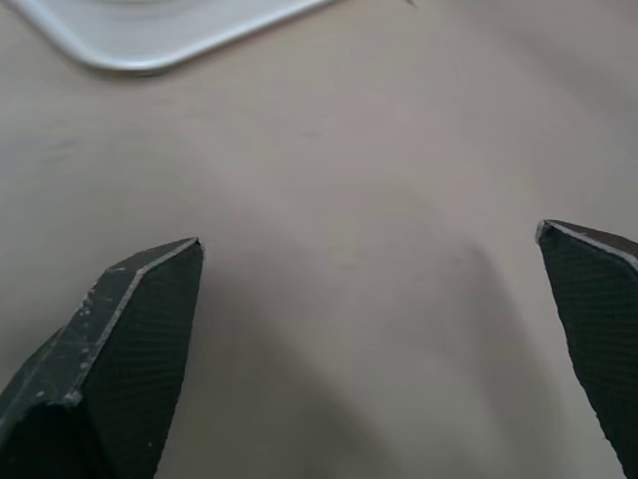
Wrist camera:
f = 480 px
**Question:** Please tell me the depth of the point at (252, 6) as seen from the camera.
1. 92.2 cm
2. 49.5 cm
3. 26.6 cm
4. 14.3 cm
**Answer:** 4

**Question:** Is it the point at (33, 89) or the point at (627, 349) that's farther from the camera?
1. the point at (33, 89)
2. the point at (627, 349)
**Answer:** 1

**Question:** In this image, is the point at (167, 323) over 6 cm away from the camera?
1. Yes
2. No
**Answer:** 1

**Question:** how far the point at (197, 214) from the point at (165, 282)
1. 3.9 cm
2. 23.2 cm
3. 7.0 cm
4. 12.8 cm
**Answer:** 1

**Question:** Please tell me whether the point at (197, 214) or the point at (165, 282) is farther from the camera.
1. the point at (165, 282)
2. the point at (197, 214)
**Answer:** 2

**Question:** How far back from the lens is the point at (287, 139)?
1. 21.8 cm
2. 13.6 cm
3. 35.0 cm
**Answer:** 2

